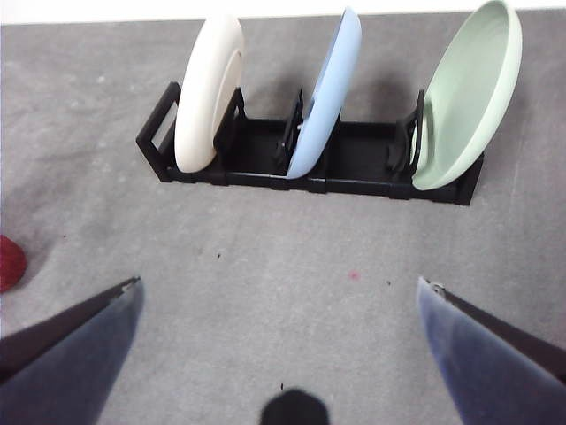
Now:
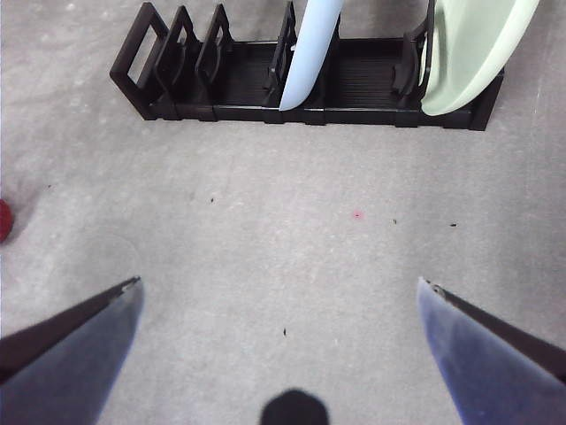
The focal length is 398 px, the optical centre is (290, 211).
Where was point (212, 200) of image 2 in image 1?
[219, 256]
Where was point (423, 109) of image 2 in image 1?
[413, 184]
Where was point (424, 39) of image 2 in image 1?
[415, 125]
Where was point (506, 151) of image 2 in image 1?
[488, 225]
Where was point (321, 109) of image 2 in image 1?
[323, 179]
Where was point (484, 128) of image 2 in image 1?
[468, 203]
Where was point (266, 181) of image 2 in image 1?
[270, 241]
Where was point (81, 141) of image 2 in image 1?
[100, 196]
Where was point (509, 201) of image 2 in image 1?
[493, 269]
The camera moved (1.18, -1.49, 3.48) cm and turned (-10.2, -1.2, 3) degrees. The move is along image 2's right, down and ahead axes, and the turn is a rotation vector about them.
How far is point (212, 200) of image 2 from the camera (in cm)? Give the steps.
Same point in image 1: (219, 256)
Lens distortion: small
Corrected for the turn = (219, 256) rotated by (10.2, 1.2, -3) degrees = (228, 188)
Shift in x = 228 - 212 = 16 px
Pixels from centre = 228 - 290 = -62 px
Depth = (focal length * move right - pixels from centre * move ahead) / shift = (398 * 1.18 - (-62) * 3.48) / 16 = (469.64 - (-215.76)) / 16 = 685.4 / 16 = 42.8 cm
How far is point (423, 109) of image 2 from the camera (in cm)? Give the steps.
Same point in image 1: (413, 184)
Lens distortion: small
Corrected for the turn = (413, 184) rotated by (10.2, 1.2, -3) degrees = (423, 104)
Shift in y = 104 - 109 = -5 px, too small to triangulate
Depth by eye ≈ 40.3 cm
